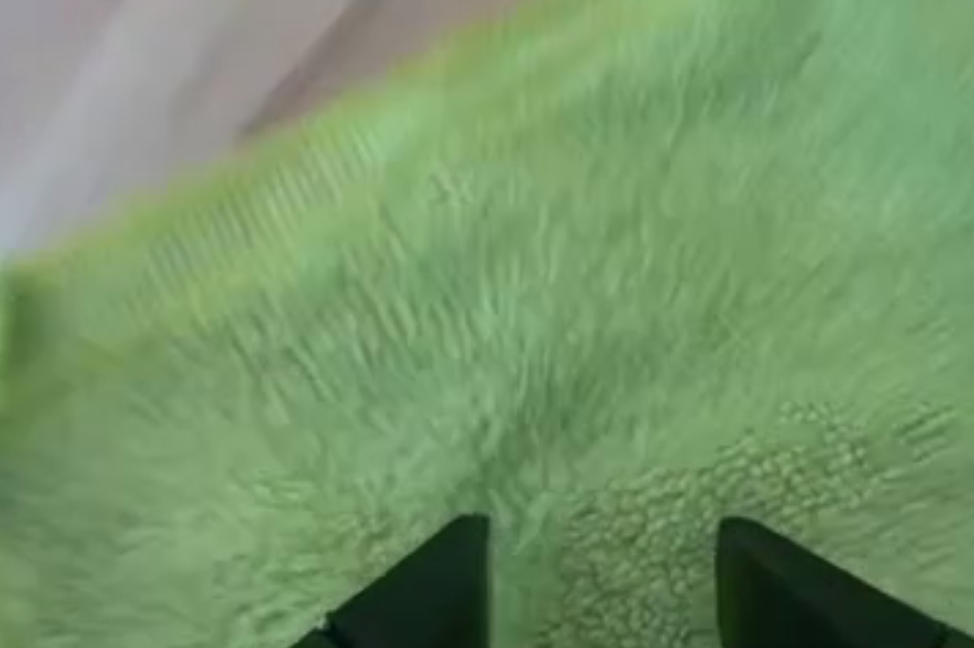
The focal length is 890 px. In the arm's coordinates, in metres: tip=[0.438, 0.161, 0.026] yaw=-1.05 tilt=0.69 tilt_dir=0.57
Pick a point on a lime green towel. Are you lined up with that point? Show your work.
Lime green towel: pixel (860, 241)
Spot straight below the gripper: (603, 571)
Gap right in the image ≈ 0.039 m
Gap up in the image ≈ 0.047 m
Image right, in the arm's axes = (cos(yaw), sin(yaw)) = (cos(-1.05), sin(-1.05)) = (0.498, -0.867)
Image up, in the arm's axes = (-sin(yaw), cos(yaw)) = (0.867, 0.498)
Move = gap right × image right + gap up × image up = 0.039 × (0.498, -0.867) + 0.047 × (0.867, 0.498) = (0.060, -0.010) m
Goal = tip + move = (0.438, 0.161) + (0.060, -0.010) = (0.498, 0.151) m
Distance to move = √(0.060² + (-0.010)²) = 0.061 m
Lined up (within 0.02 m)? 0.061 ≥ 0.02, so no
